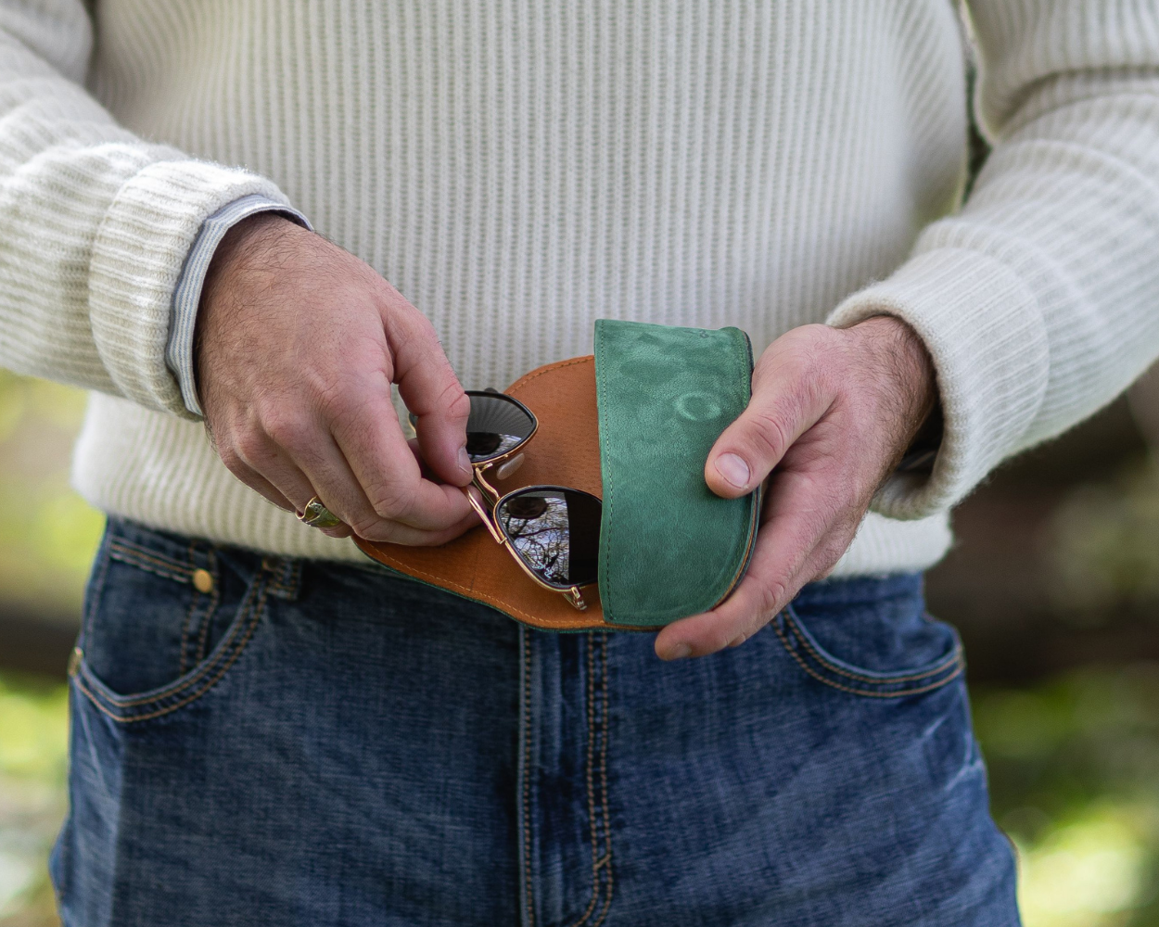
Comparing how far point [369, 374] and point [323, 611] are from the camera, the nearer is point [369, 374].
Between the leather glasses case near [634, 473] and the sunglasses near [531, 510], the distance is 5.2 cm.
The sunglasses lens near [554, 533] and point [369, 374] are 10.0 cm apart.
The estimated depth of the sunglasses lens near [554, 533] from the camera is 51.8 cm.
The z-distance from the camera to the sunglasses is 52.0 cm.
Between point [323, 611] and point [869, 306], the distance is 29.8 cm.
